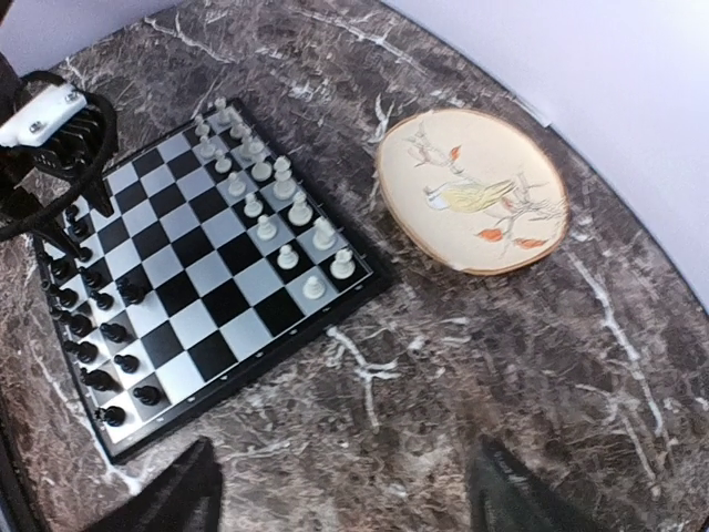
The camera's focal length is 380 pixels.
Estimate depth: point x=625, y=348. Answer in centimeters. 30.5 cm
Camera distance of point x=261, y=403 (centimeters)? 28.1 cm
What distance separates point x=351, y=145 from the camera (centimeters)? 39.2 cm
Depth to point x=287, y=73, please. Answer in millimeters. 444 mm
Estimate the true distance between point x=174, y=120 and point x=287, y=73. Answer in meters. 0.155 m
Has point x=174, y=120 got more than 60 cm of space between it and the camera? no
